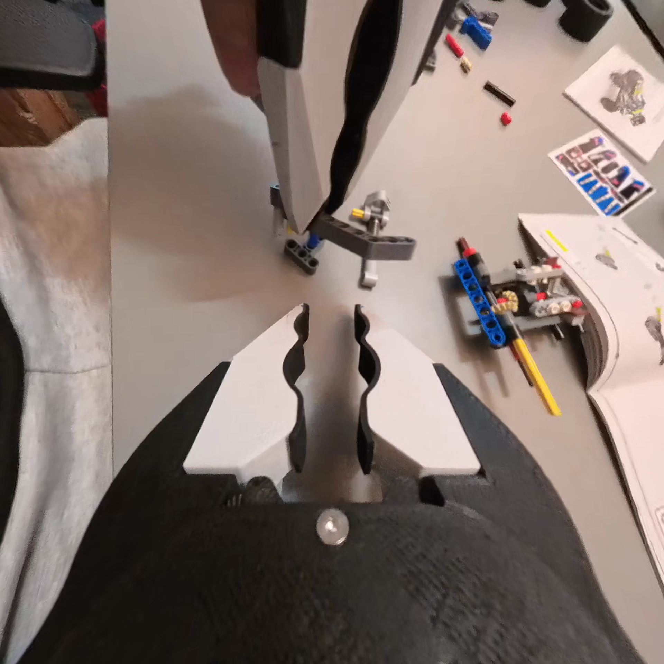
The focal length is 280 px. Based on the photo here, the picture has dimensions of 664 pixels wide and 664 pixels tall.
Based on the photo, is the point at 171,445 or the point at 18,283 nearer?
the point at 171,445

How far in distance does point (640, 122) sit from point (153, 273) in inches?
18.21

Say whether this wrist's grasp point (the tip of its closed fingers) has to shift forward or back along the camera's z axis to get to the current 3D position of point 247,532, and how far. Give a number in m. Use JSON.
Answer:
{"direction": "back", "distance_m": 0.104}

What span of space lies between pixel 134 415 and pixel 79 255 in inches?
5.97

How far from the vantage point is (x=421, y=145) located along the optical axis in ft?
0.698

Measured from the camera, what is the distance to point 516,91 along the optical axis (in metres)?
0.257

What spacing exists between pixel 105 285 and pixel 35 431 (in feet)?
0.332

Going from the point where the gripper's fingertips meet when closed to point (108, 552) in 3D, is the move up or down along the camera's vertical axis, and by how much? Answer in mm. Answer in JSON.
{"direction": "down", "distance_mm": 53}

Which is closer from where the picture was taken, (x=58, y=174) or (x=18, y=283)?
(x=18, y=283)

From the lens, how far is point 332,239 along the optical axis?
4.81 inches

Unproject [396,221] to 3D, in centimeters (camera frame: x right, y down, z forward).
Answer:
(4.3, -7.4, 18.7)

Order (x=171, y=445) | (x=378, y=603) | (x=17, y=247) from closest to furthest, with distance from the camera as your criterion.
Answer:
1. (x=378, y=603)
2. (x=171, y=445)
3. (x=17, y=247)

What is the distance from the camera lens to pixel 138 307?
0.139m

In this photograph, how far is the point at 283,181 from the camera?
0.345 feet

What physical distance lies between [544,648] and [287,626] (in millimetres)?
35

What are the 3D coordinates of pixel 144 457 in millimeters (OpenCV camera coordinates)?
(-43, 29, 64)

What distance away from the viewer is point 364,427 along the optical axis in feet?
0.238

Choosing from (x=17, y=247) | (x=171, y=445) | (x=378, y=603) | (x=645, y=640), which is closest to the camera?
(x=378, y=603)

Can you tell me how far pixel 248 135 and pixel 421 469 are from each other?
21.2 centimetres

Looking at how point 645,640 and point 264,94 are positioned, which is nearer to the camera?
point 264,94

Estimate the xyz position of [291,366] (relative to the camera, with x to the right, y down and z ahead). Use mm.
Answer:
(-14, 12, 98)

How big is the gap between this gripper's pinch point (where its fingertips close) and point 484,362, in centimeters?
10.0

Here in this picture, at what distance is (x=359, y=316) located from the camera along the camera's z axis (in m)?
0.122

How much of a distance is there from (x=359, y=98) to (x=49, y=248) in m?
0.233

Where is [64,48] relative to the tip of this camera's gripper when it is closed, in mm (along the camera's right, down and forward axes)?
(-208, -206, 64)

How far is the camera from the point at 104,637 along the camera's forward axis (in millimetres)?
38

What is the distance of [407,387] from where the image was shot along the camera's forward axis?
8.4cm
